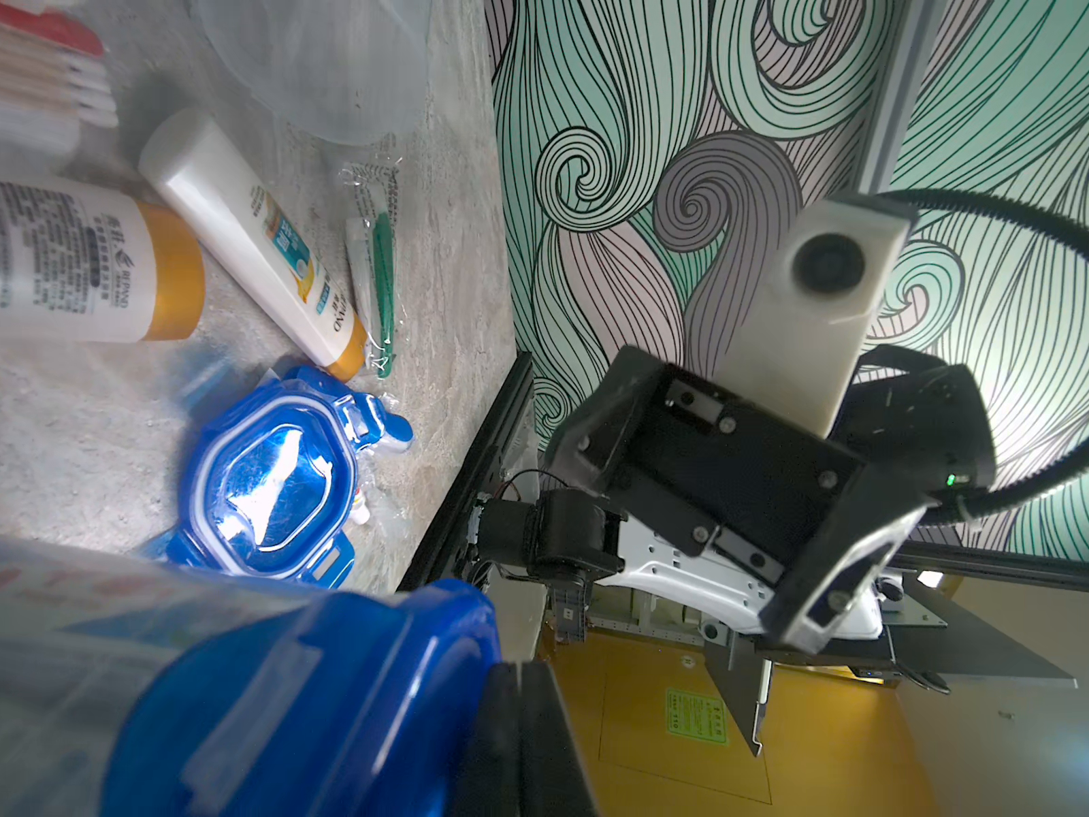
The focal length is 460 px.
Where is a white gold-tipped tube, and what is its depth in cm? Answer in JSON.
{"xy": [251, 234], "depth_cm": 17.2}
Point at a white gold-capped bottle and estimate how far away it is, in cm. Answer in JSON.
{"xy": [47, 255], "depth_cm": 11.2}
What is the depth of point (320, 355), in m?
0.22
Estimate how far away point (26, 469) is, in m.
0.13
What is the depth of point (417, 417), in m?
0.36
